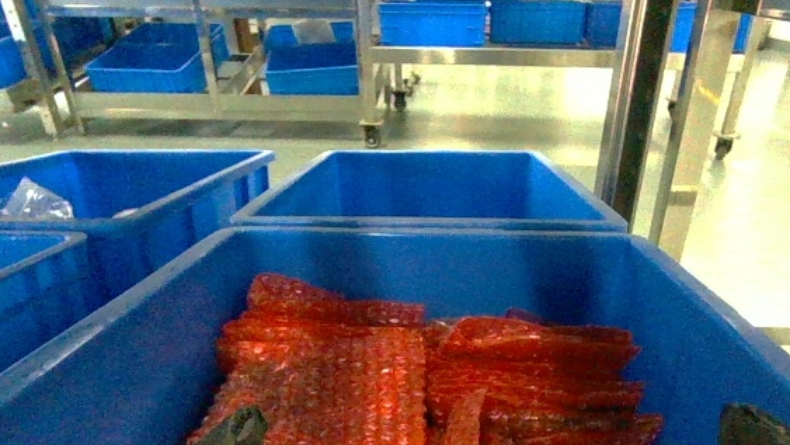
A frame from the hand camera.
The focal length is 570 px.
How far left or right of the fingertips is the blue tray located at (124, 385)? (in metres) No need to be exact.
left by 0.18
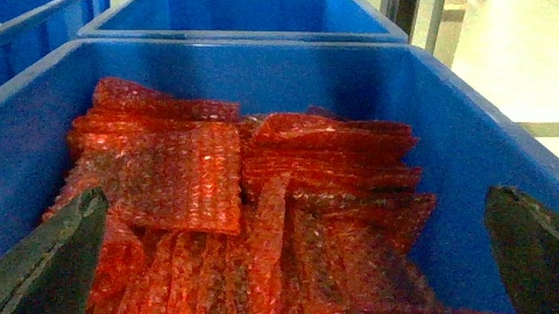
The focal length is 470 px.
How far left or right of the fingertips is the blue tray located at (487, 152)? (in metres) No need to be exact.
right by 0.14
